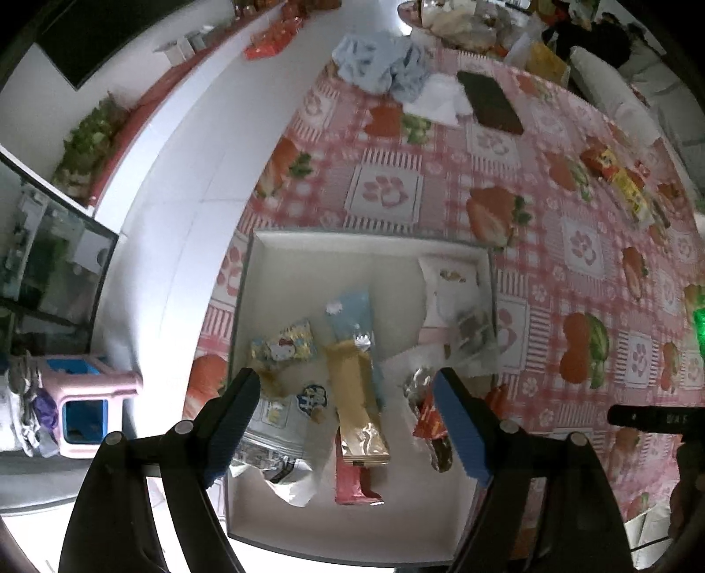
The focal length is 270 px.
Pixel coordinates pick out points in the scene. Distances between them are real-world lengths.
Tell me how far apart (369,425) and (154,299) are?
1041mm

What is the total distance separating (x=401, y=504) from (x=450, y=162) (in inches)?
14.24

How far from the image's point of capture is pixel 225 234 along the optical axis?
897 mm

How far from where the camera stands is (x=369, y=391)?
0.189m

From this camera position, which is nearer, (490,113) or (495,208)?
(495,208)

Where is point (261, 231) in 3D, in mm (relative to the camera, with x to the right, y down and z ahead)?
(-75, -61, 226)

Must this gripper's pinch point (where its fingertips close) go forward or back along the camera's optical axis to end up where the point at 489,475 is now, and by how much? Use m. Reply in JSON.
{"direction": "back", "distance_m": 0.074}

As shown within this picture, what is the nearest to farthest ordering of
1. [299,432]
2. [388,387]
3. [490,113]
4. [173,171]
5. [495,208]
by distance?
1. [299,432]
2. [388,387]
3. [495,208]
4. [490,113]
5. [173,171]

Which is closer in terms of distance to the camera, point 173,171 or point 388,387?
point 388,387

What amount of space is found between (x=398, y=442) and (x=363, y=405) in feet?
0.196

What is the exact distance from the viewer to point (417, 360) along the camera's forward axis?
0.208 meters

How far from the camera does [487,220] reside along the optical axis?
25.2 centimetres

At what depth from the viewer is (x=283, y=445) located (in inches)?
6.13

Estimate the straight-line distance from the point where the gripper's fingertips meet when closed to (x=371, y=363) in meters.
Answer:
0.077

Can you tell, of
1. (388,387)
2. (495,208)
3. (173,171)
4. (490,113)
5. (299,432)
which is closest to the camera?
(299,432)

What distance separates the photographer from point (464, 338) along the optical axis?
185 millimetres

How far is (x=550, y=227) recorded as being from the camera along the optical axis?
0.244 meters

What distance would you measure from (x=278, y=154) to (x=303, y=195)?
0.057 meters

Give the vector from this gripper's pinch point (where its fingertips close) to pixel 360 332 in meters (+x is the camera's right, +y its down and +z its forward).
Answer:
(0.011, -0.009, 0.086)

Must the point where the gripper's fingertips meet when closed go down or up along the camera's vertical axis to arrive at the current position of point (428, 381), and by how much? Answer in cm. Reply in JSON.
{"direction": "down", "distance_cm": 2.7}

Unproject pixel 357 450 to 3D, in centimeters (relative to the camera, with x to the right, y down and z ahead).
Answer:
(0.7, 11.1, 17.8)

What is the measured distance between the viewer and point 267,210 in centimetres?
26.1

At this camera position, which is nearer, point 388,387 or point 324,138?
point 388,387

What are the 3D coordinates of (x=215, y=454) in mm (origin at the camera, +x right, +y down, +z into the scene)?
(-40, 47, 67)

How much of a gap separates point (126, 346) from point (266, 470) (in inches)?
43.61

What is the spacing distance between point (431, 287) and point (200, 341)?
0.206 meters

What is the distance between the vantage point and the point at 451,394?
0.307ft
